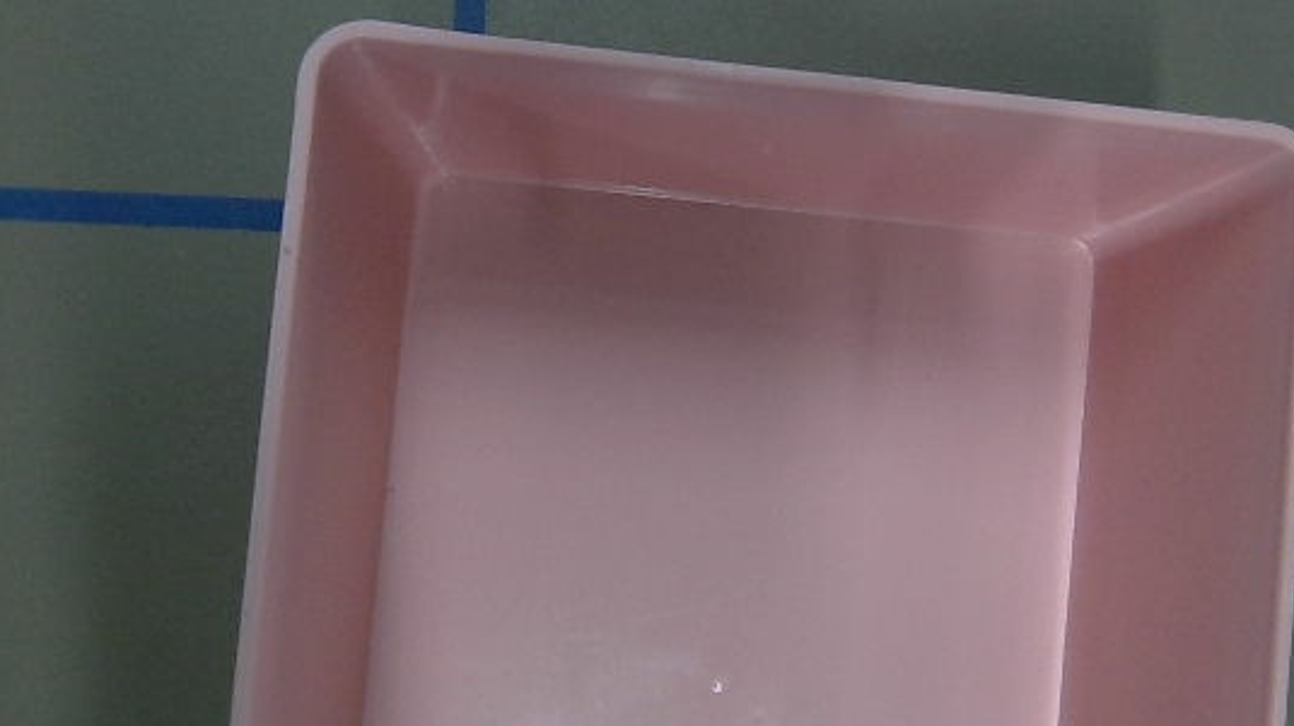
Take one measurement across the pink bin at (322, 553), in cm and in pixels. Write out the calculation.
Real size ~ 24.9 cm
Edges: (254, 500), (1292, 594)
Size in the image = sqrt((1292 - 254)**2 + (594 - 500)**2) = 1042 px
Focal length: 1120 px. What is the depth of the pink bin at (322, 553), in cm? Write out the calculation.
Depth = focal length * real size / size in the image = 1120 * 24.9 / 1042 = 26.8 cm
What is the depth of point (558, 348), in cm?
35.5
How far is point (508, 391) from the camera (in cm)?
35.4
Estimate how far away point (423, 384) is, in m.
0.353
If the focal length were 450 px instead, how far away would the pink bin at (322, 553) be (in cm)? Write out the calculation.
Depth = focal length * real size / size in the image = 450 * 24.9 / 1042 = 10.8 cm
